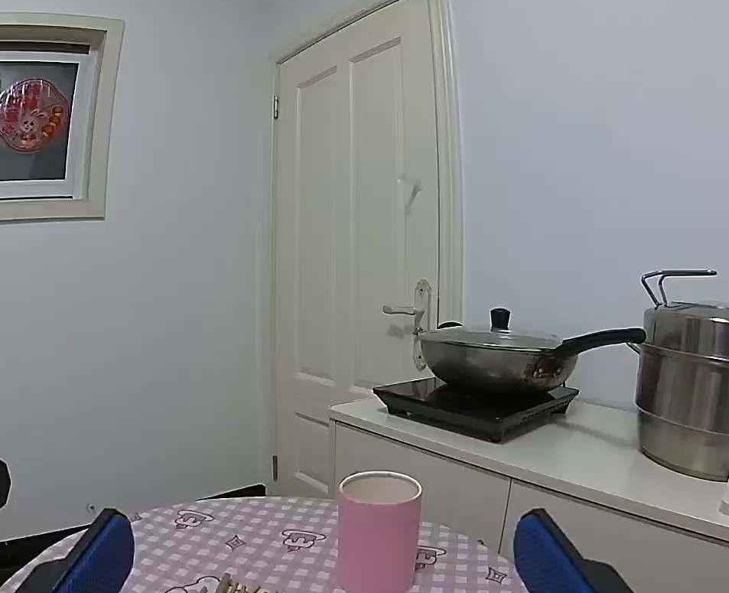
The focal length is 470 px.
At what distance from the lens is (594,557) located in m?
0.483

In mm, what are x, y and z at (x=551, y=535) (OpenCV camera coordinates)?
(42, 50, 88)

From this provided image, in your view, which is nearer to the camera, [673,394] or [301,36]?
[673,394]

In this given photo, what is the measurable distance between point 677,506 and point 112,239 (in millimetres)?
1768

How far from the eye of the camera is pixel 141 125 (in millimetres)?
1614

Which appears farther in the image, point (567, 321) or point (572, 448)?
point (567, 321)

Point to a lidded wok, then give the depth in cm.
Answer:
(493, 358), 76.3 cm

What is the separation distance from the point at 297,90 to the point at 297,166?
0.336 m

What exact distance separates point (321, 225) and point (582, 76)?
1026mm

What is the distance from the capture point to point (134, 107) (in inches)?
62.54

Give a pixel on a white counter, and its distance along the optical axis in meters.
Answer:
[593,454], 0.634 meters

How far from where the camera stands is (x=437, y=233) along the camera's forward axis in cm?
130.1

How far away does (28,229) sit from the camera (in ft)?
4.398

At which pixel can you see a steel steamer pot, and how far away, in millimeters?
(715, 392), 516 millimeters

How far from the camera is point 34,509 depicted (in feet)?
4.227

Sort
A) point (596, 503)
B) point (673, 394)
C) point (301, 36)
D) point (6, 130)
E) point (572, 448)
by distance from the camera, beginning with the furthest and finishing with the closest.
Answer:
point (301, 36)
point (6, 130)
point (572, 448)
point (673, 394)
point (596, 503)

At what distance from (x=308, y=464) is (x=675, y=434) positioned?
1.442m

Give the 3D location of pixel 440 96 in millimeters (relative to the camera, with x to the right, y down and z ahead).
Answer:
(223, -583, 1275)

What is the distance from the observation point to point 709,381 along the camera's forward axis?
0.526 meters

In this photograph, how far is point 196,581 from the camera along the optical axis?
390mm
